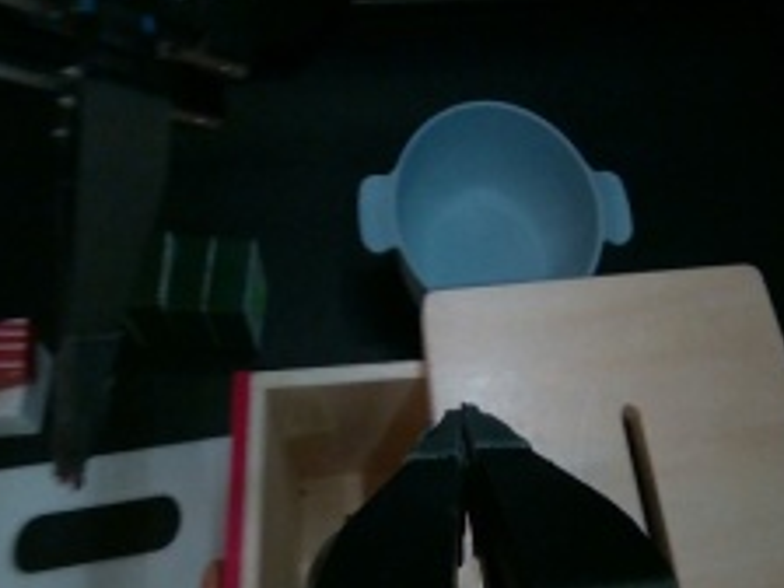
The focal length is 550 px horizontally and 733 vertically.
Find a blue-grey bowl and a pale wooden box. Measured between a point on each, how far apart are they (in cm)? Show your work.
Blue-grey bowl: pixel (505, 197), depth ≈ 35.4 cm
Pale wooden box: pixel (673, 449), depth ≈ 19.4 cm
Difference in the image plane ≈ 11.2 cm
Depth difference = 35.4 - 19.4 = 16.0 cm
Total distance = sqrt(difference in the image plane^2 + depth difference^2) = sqrt(11.2^2 + 16.0^2) = 19.5 cm
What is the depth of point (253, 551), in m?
0.189
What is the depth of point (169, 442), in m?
0.286
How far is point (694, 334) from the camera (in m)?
0.214
